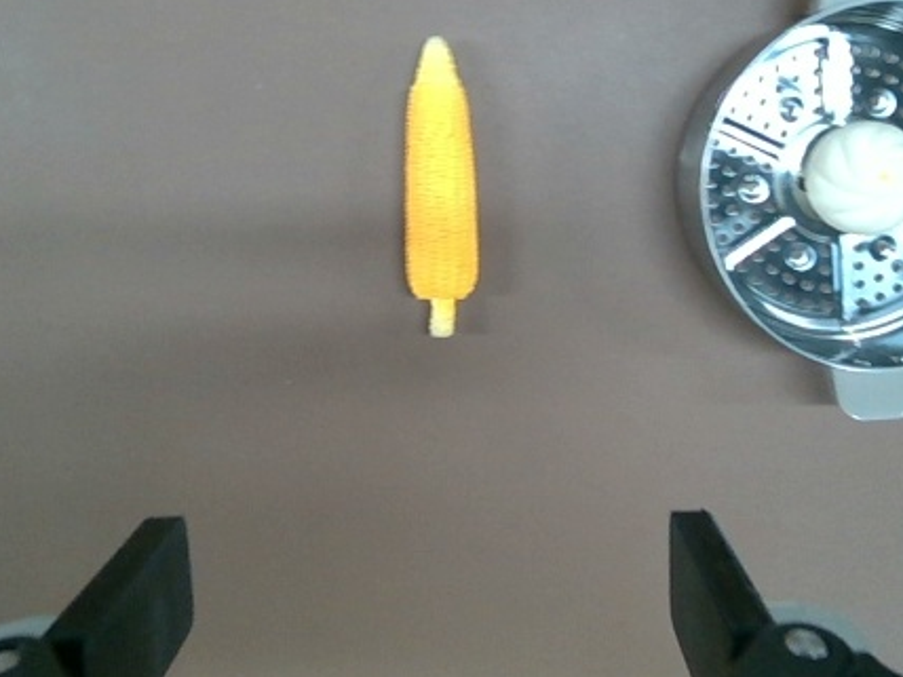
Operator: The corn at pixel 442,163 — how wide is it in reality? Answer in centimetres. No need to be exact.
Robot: 5 centimetres
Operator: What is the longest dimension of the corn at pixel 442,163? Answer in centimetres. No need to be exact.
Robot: 21 centimetres
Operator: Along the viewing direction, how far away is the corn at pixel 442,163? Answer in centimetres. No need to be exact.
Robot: 54 centimetres
